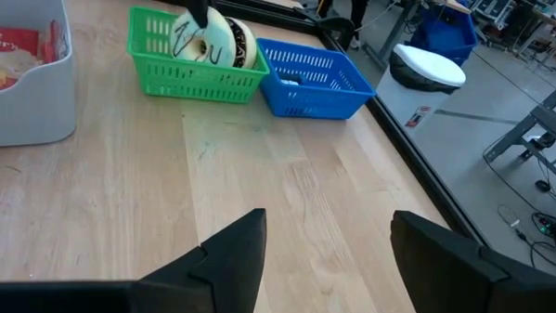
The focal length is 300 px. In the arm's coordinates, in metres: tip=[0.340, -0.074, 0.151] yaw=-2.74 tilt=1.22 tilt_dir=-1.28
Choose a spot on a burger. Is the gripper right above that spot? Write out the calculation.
Burger: at (216, 42)
Spot straight below the gripper: below the picture
Offset right in the picture ~ -0.092 m
Offset up in the picture ~ 0.282 m
Picture right, in the arm's axes = (cos(yaw), sin(yaw)) = (cos(-2.74), sin(-2.74)) = (-0.920, -0.391)
Picture up, in the arm's axes = (-sin(yaw), cos(yaw)) = (0.391, -0.920)
Move = offset right * picture right + offset up * picture up = -0.092 * (-0.920, -0.391) + 0.282 * (0.391, -0.920) = (0.195, -0.223) m
Goal = tip + move = (0.340, -0.074) + (0.195, -0.223) = (0.535, -0.297) m
Distance to move = sqrt(0.195**2 + (-0.223)**2) = 0.296 m
Lined up (within 0.02 m)? 0.296 >= 0.02, so no
